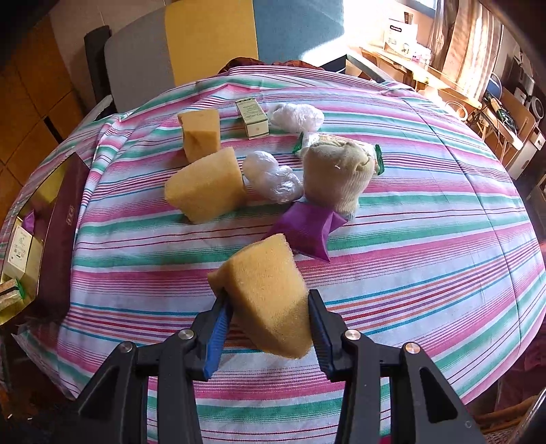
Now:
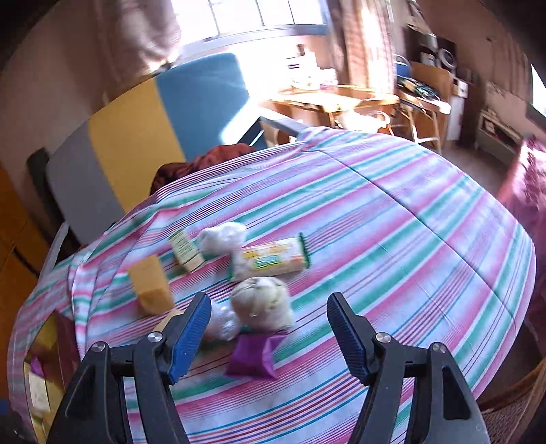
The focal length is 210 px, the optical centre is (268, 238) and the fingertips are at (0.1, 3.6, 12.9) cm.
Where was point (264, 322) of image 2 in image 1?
[339, 187]
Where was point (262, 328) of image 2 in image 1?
[330, 196]
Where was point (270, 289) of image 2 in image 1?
[361, 151]
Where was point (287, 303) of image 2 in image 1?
[368, 178]
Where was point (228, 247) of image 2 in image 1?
[301, 127]
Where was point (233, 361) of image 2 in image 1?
[281, 223]
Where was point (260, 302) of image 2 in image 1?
[350, 156]
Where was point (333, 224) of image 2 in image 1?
[406, 155]
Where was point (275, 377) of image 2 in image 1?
[323, 264]
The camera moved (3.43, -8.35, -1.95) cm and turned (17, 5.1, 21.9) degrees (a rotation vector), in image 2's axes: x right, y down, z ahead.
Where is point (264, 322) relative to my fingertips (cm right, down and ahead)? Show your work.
In image 1: (339, 187)
Lens distortion: too large to triangulate
Estimated depth ≈ 17.9 cm
Right of the camera ≈ -0.4 cm
Down from the camera ≈ 7.6 cm
From the fingertips = (right, down, depth) - fingertips = (-0.4, 7.6, 17.9) - (0.1, 3.6, 12.9) = (-0.5, 4.0, 5.0) cm
Between the fingers? no
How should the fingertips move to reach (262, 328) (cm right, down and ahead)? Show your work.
In image 1: (330, 196)
Lens distortion: too large to triangulate
Estimated depth ≈ 18.9 cm
Right of the camera ≈ -0.6 cm
Down from the camera ≈ 8.6 cm
From the fingertips = (right, down, depth) - fingertips = (-0.6, 8.6, 18.9) - (0.1, 3.6, 12.9) = (-0.7, 5.0, 6.0) cm
Between the fingers? no
